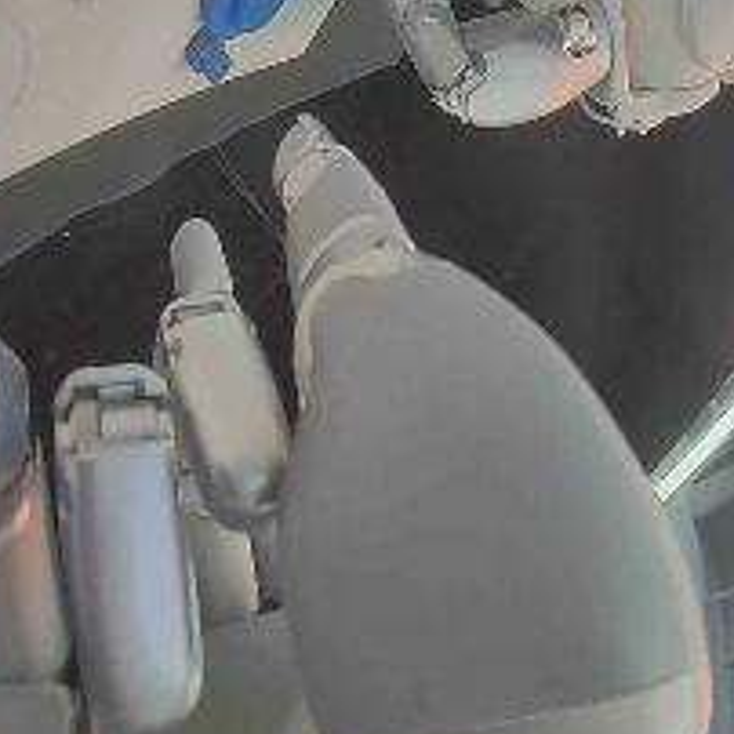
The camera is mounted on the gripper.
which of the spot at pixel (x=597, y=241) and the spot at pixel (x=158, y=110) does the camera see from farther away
The spot at pixel (x=597, y=241).
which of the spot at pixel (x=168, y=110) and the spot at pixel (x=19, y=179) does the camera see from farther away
The spot at pixel (x=168, y=110).
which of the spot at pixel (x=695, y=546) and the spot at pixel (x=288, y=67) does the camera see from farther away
The spot at pixel (x=695, y=546).
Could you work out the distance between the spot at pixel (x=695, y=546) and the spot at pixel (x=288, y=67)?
About 124.7 inches.
